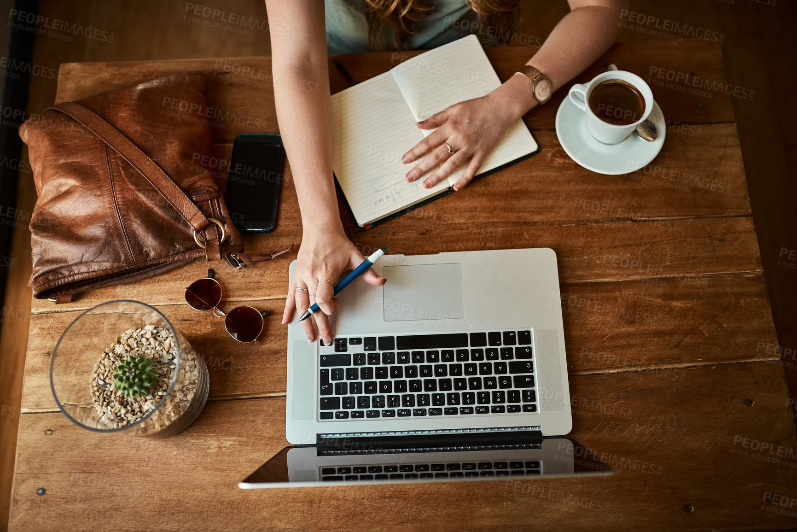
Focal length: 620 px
Query: Taking 0.4 m as the threshold, is the brown leather bag beyond it from the camera? (Y/N)
Result: Y
Query: Taking 1.5 m as the threshold, is the glass terrarium beyond it from the camera? (Y/N)
Result: N
Query: Taking 0.66 m as the threshold, is the lined notebook page located at (x=375, y=149) beyond it from the camera? (Y/N)
Result: Y
Query: Taking 0.6 m as the threshold, is the open notebook beyond it from the camera? (Y/N)
Result: Y
Query: Taking 1 m as the threshold, is the silver laptop beyond it from the camera? (Y/N)
Result: N
Query: Taking 0.63 m as the threshold, is the point at (x=258, y=234) beyond it from the camera? (Y/N)
Result: Y
